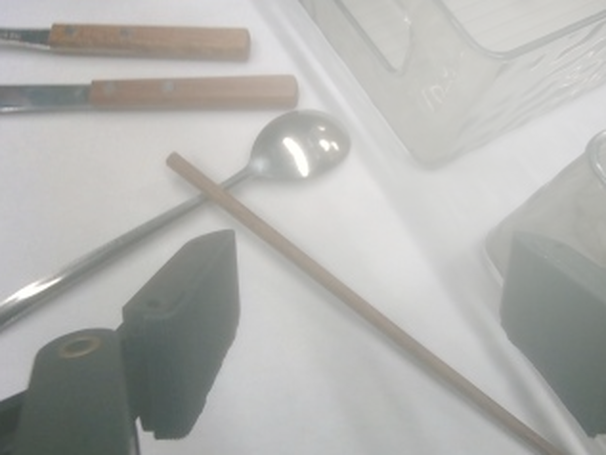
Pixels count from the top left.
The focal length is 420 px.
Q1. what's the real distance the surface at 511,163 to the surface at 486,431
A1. 12.6 centimeters.

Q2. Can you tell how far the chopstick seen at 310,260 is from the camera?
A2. 17.7 centimeters.

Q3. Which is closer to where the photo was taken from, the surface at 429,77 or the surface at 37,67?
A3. The surface at 429,77.

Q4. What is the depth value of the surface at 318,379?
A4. 16.4 centimeters.

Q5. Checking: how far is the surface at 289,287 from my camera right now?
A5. 17.8 centimeters.

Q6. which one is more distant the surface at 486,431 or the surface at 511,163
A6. The surface at 511,163.

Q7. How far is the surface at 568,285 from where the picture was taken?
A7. 7.3 centimeters.

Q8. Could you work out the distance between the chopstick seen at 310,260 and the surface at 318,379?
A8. 4.8 centimeters.

